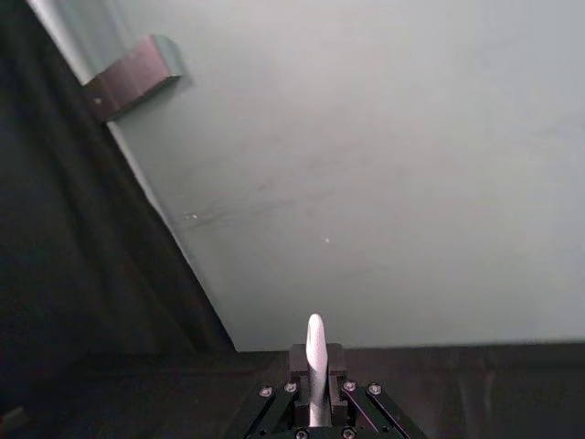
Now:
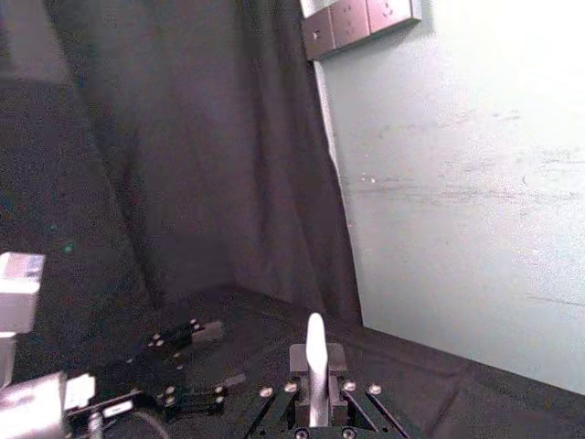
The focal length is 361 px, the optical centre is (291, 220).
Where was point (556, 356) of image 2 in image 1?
[372, 316]
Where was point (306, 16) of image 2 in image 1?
[83, 84]
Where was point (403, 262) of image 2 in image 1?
[244, 279]
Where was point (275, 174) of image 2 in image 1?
[100, 236]
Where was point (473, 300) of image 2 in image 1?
[304, 293]
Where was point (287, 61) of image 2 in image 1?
[78, 128]
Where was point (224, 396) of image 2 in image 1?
out of view
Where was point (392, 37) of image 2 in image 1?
[163, 93]
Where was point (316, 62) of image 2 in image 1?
[110, 123]
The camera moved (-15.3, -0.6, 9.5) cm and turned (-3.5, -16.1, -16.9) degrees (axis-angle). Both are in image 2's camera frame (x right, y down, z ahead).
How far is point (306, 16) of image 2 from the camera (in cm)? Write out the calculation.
Same point in image 1: (83, 84)
Lens distortion: small
Corrected for the turn = (83, 84) rotated by (3.5, 16.1, 16.9) degrees = (243, 36)
Parallax in x = 243 − 306 = -63 px
Pixels from centre = 243 − 291 = -48 px
Depth = (focal length × move right − pixels from centre × move ahead) ÷ parallax = (361 × (-15.3) − (-48) × 9.5) ÷ (-63) = (-5523.3 − (-456)) ÷ (-63) = -5067.3 ÷ (-63) = 80.4 cm
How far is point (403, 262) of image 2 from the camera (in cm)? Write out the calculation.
Same point in image 1: (244, 279)
Lens distortion: small
Corrected for the turn = (244, 279) rotated by (3.5, 16.1, 16.9) degrees = (333, 255)
Parallax in x = 333 − 403 = -70 px
Pixels from centre = 333 − 291 = 42 px
Depth = (focal length × move right − pixels from centre × move ahead) ÷ parallax = (361 × (-15.3) − 42 × 9.5) ÷ (-70) = (-5523.3 − 399) ÷ (-70) = -5922.3 ÷ (-70) = 84.6 cm
